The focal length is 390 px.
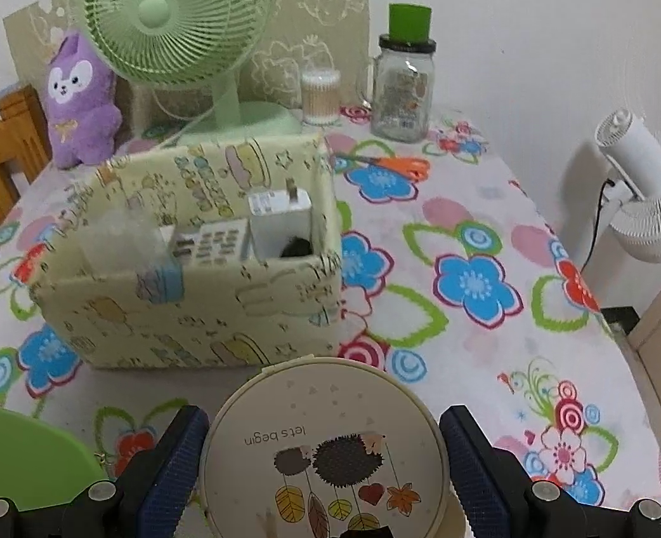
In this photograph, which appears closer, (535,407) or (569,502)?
(569,502)

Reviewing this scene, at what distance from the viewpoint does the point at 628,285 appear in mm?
1037

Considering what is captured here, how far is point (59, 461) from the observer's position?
0.322ft

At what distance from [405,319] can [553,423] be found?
0.14m

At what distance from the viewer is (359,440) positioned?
4.15 inches

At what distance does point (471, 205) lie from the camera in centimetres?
40.5

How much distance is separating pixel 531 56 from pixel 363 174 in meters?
0.42

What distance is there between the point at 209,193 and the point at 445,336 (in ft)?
0.75

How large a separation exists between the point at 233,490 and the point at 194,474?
0.040 ft

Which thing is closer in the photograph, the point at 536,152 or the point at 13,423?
the point at 13,423

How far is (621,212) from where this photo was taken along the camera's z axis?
0.58 m

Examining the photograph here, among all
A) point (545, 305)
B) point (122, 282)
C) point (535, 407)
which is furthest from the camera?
point (545, 305)

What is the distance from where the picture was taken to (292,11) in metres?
0.49

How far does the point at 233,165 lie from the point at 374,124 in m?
0.27

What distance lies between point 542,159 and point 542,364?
59.1 cm

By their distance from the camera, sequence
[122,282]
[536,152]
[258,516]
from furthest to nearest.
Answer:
1. [536,152]
2. [122,282]
3. [258,516]

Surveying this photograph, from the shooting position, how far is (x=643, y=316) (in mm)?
1052

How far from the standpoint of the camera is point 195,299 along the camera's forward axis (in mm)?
204

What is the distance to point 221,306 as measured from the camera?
210 millimetres

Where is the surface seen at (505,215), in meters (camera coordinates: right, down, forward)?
(0.191, -0.062, 0.395)

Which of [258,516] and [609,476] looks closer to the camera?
[258,516]

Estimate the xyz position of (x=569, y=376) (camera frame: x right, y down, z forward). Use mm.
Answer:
(186, 78, 254)

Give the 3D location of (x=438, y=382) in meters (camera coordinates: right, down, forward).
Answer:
(0.076, 0.077, 0.256)
